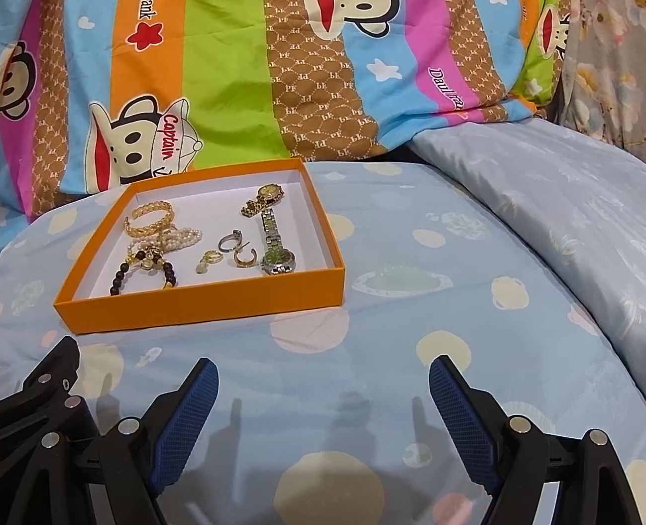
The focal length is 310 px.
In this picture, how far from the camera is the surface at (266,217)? Somewhere near 10.9 inches.
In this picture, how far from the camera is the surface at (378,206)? Somewhere near 12.4 inches.
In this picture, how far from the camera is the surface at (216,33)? Somewhere near 16.2 inches.
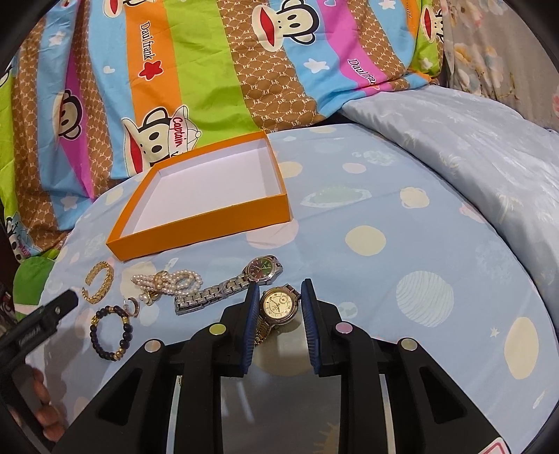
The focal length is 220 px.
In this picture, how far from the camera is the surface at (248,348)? Somewhere near 3.0 inches.
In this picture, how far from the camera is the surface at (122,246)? Somewhere near 7.6 inches.
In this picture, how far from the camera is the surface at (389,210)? Somewhere near 7.7 inches.
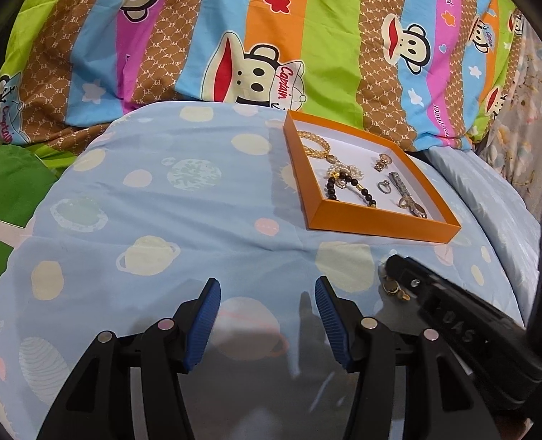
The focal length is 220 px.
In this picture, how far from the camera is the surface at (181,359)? Somewhere near 2.4 inches.
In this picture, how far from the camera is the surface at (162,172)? Somewhere near 7.5 inches.
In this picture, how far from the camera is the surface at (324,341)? Somewhere near 4.7 inches.
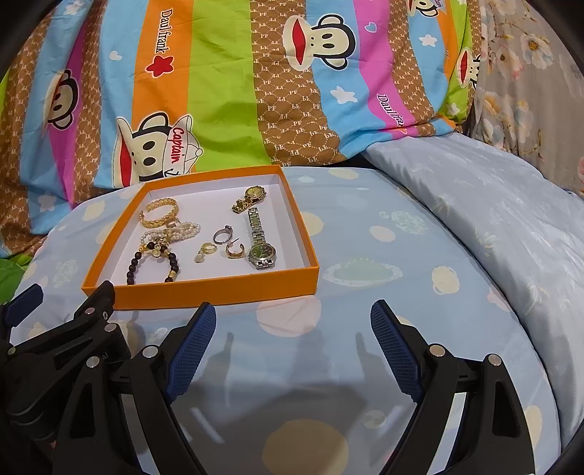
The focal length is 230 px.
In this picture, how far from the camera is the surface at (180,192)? Somewhere near 11.9 inches.
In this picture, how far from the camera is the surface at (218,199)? Somewhere near 11.6 inches.
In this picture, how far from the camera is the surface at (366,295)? Somewhere near 7.1 inches.
